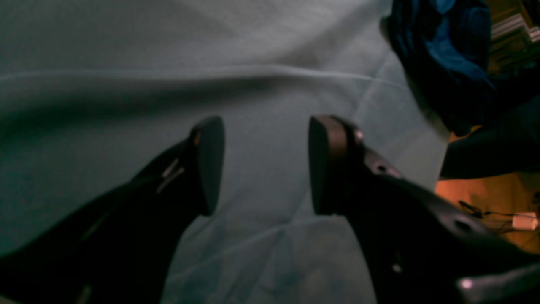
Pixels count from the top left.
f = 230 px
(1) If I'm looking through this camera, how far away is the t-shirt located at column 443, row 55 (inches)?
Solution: 13.1 in
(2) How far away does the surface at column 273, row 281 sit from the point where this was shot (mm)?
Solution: 180 mm
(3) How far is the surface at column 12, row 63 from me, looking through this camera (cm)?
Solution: 13.0 cm
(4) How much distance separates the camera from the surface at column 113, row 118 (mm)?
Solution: 150 mm
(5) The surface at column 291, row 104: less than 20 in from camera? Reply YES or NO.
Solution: YES
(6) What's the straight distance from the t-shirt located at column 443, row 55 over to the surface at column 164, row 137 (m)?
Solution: 0.390 m
